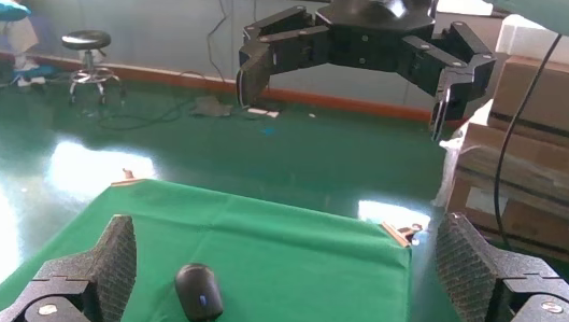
Which lies at a shorter distance from the camera: the mouse near (198, 293) or point (366, 212)?
=> the mouse near (198, 293)
How far from the camera would you say point (271, 218) is?
=> around 2.8 ft
Please tell me whether point (173, 268) or point (392, 103) is farther from the camera.
=> point (392, 103)
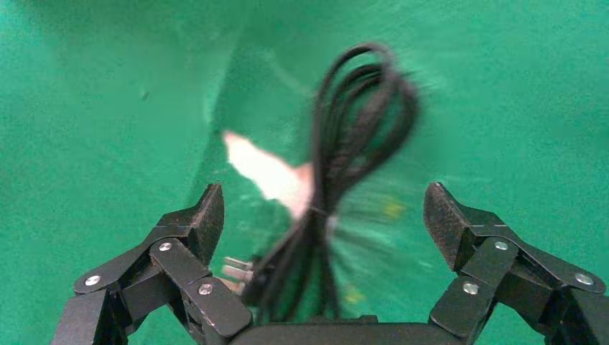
Which lies at a shorter distance from the camera: point (228, 203) or point (9, 137)?
=> point (228, 203)
How far from the camera would you say point (541, 159) is?
=> around 0.6 ft
Please tell me whether point (268, 169) or point (82, 183) is farther from the camera.
=> point (82, 183)
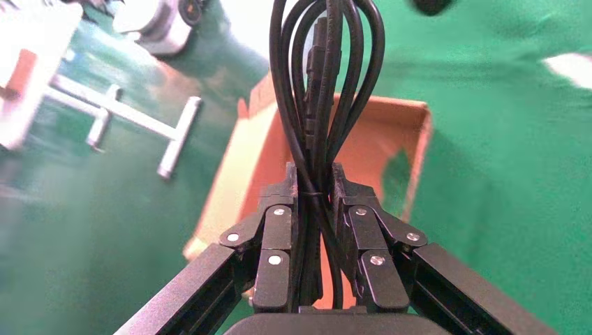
How far from the camera would you say point (452, 222) is?
=> around 0.9 ft
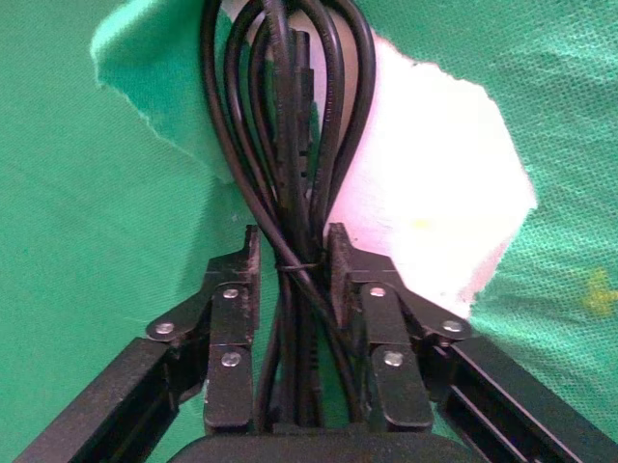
How far from the camera would you say point (185, 104) is?
=> around 0.5 ft
